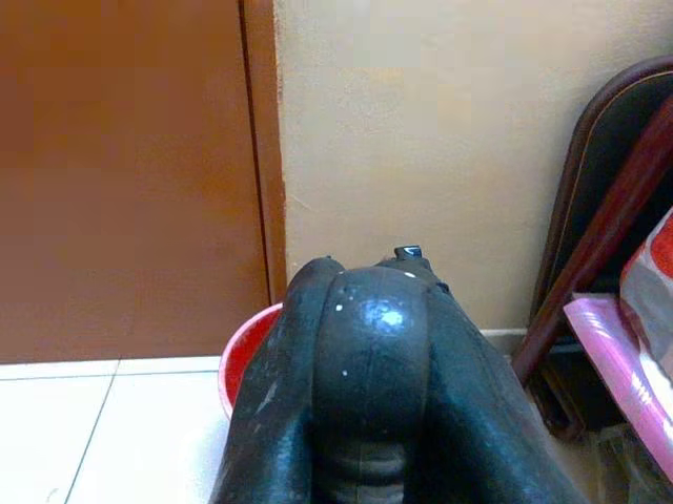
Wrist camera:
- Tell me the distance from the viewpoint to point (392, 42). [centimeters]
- roughly 53.3 cm
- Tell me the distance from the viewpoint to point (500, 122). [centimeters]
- roughly 61.0 cm
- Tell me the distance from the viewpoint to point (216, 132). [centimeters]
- roughly 59.9 cm
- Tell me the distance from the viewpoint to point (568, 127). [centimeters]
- roughly 62.1 cm
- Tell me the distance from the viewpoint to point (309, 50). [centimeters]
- roughly 53.5 cm
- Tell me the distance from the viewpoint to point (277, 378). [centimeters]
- roughly 6.1 cm
